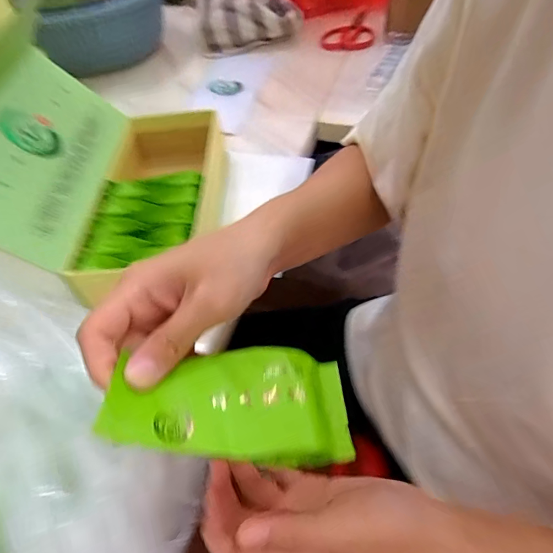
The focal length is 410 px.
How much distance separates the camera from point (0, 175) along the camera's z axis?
1.169 feet

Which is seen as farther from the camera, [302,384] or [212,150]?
[212,150]

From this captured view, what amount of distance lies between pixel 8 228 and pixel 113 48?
0.532 meters

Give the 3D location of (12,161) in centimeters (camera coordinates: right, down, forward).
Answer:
(-24.2, -10.5, 37.3)

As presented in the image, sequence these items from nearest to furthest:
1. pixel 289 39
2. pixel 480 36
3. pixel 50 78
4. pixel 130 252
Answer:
pixel 480 36
pixel 130 252
pixel 50 78
pixel 289 39

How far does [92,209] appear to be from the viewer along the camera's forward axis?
41.3 cm

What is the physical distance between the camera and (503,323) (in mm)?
265

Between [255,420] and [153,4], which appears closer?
[255,420]

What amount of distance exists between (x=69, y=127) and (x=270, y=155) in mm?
243

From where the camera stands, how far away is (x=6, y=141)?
37.4 centimetres

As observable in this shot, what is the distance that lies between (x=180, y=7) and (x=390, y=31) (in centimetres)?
51.7

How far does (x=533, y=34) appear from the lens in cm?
20.1

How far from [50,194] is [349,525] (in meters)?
0.371

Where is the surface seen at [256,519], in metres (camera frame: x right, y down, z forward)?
(-0.010, 0.124, 0.207)

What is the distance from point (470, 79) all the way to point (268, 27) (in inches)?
25.47

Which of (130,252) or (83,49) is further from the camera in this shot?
(83,49)

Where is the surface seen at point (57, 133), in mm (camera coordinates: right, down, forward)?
(-232, -151, 429)

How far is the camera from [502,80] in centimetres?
21.9

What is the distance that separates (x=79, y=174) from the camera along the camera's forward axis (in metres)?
0.424

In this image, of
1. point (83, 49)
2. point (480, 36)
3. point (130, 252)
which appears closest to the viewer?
point (480, 36)

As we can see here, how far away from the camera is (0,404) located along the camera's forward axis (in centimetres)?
27.4

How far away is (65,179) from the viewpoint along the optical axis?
40.8 cm

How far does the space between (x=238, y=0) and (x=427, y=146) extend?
0.636m
